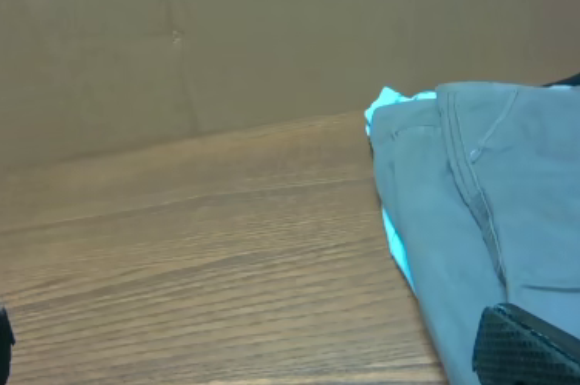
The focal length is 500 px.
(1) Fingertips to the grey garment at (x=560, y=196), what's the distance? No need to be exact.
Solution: about 297 mm
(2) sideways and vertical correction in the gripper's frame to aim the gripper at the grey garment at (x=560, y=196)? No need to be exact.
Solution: right by 199 mm; down by 88 mm
